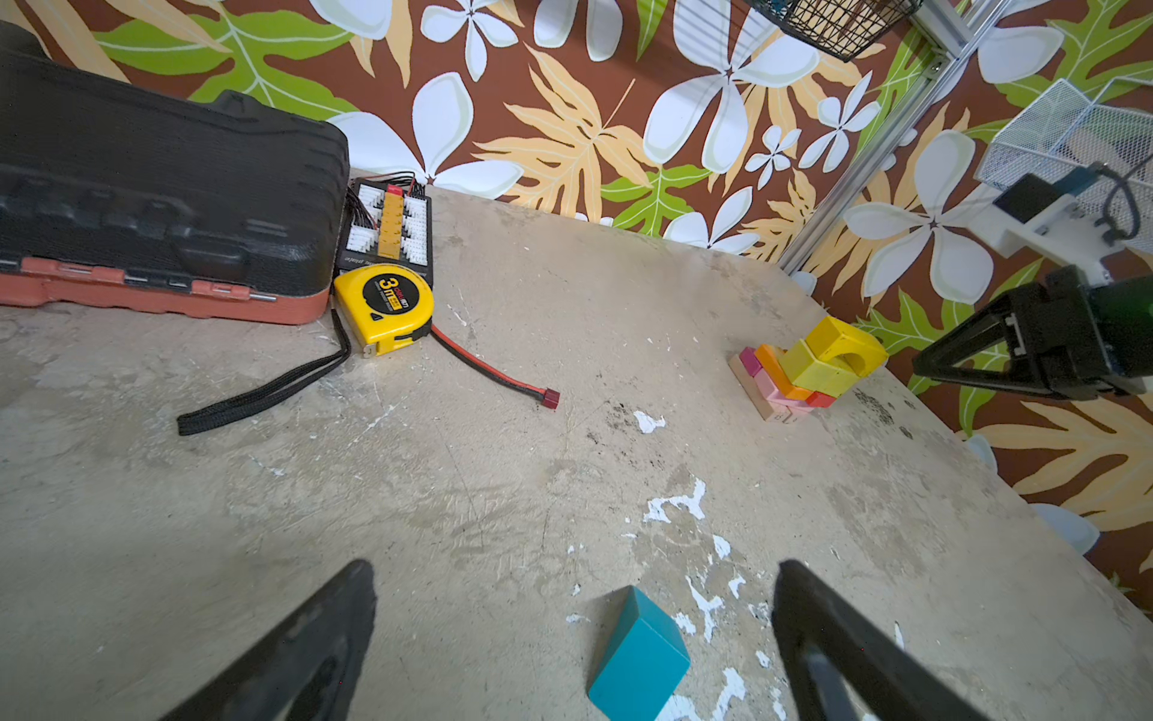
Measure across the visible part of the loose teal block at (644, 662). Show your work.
True size ≈ 3.6 cm
Endpoints: (607, 647), (683, 678)
Apparent size = √((683 - 607)² + (678 - 647)²) = 82 px
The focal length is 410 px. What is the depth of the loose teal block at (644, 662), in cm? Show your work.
Distance = focal length · true size / apparent size = 410 · 3.6 / 82 = 18.0 cm
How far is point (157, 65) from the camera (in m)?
0.354
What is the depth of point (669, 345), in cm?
42.9
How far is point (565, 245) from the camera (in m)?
0.492
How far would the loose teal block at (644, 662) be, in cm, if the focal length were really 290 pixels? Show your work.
Distance = focal length · true size / apparent size = 290 · 3.6 / 82 = 12.7 cm
